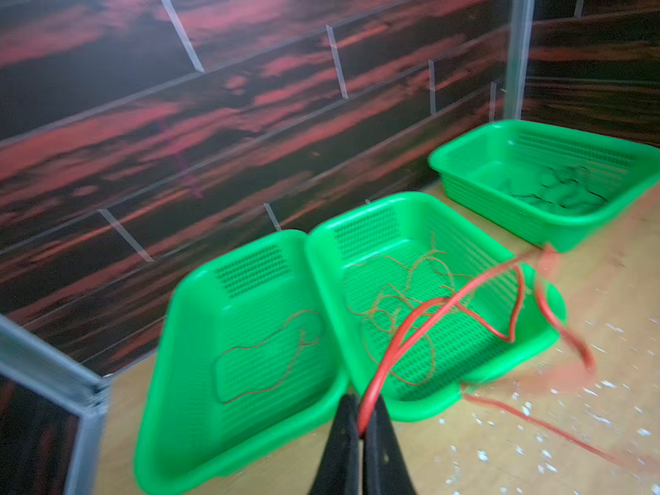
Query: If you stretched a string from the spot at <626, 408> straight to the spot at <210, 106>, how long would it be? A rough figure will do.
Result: 672 millimeters.
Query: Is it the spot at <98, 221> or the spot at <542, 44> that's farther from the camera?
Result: The spot at <542, 44>.
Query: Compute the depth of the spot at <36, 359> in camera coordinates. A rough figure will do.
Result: 515 millimeters.
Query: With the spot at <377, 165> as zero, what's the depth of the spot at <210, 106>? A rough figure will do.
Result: -190 millimeters.
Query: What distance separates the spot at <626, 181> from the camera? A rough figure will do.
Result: 455 millimeters.
